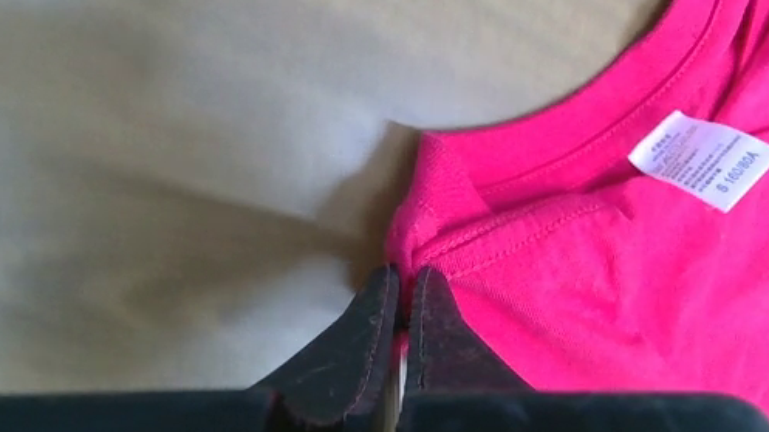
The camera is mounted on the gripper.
With 12 o'clock as straight ahead, which is closer to the direction of the red cloth at <678, 282> for a viewer at the camera looking where it looks: 9 o'clock or 3 o'clock? -> 3 o'clock.
Suppose two copies of the red cloth at <678, 282> slid sideways at the same speed in opposite directions. Which way, right or left, is the one that exits the photo first going? -> Right.
